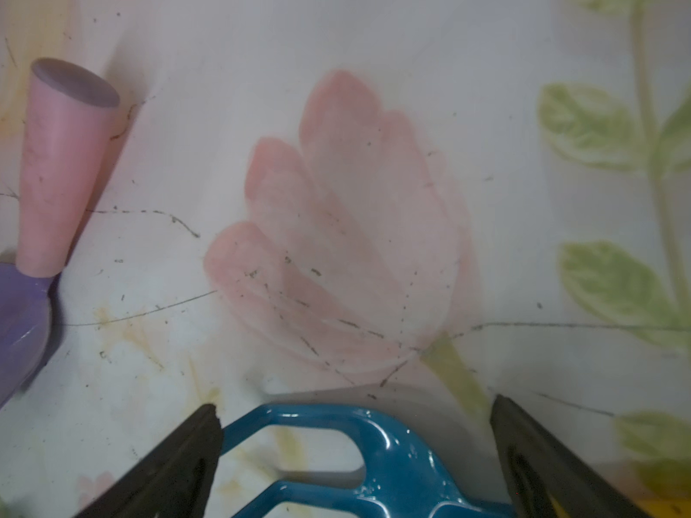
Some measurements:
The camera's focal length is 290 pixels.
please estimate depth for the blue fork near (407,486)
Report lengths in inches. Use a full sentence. In camera coordinates, the blue fork near (407,486) has a depth of 4.1 inches.
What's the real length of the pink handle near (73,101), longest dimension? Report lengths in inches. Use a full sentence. The longest measurement of the pink handle near (73,101) is around 4.0 inches.
